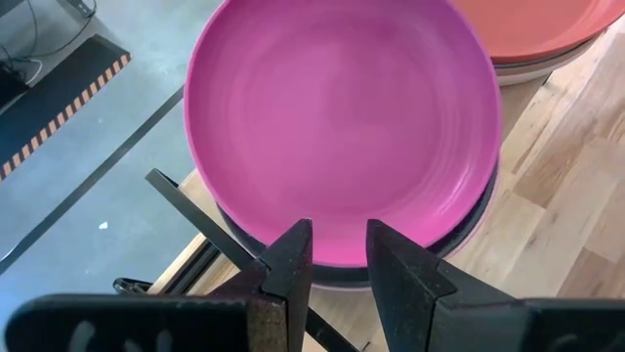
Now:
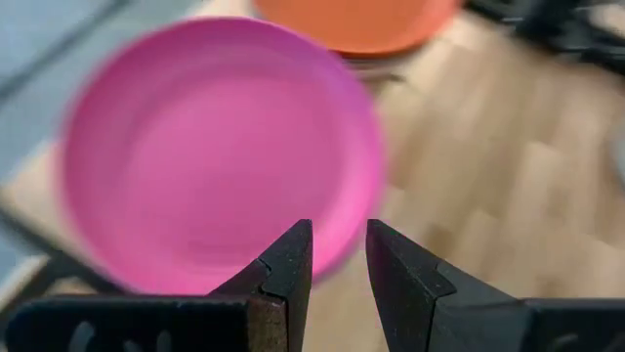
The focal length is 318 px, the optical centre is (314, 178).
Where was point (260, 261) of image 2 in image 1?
on the gripper
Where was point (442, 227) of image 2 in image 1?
[597, 253]
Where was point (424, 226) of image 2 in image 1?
[570, 250]
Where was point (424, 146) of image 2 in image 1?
[570, 156]
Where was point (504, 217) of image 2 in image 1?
out of view
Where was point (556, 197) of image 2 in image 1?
out of view
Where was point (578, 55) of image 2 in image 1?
out of view
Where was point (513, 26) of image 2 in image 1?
out of view
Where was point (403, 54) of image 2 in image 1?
[563, 53]
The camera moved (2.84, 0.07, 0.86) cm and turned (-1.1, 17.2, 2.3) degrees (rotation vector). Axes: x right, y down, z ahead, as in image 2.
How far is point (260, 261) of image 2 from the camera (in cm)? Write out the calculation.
Same point in image 1: it moves with the camera, so can't triangulate
Estimated depth ≈ 7.3 cm
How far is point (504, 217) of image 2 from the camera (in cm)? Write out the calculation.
Same point in image 1: out of view, so can't triangulate
Estimated depth ≈ 39.5 cm
